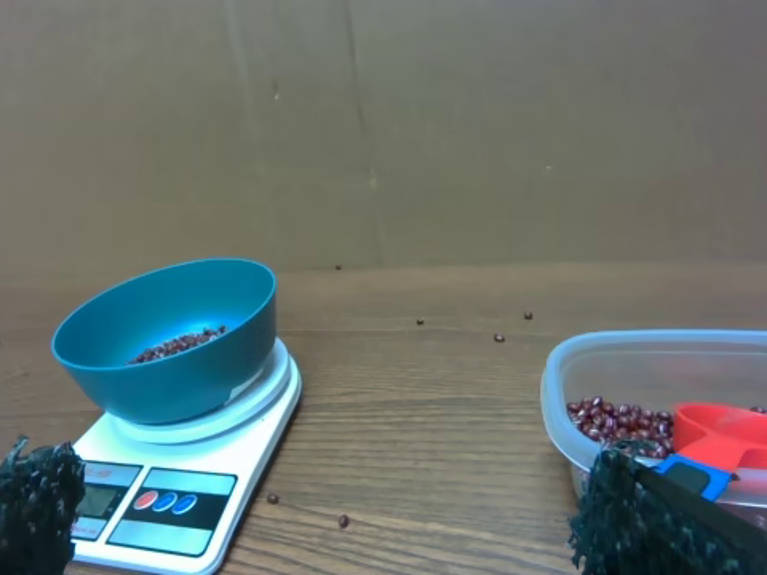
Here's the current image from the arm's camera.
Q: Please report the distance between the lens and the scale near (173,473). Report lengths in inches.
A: The camera is 14 in from the scale near (173,473).
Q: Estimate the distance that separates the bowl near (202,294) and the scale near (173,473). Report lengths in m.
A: About 0.17 m, straight-line.
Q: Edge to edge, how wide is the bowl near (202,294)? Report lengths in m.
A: About 0.14 m.
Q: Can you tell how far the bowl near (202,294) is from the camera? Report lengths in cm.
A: About 47 cm from the camera.
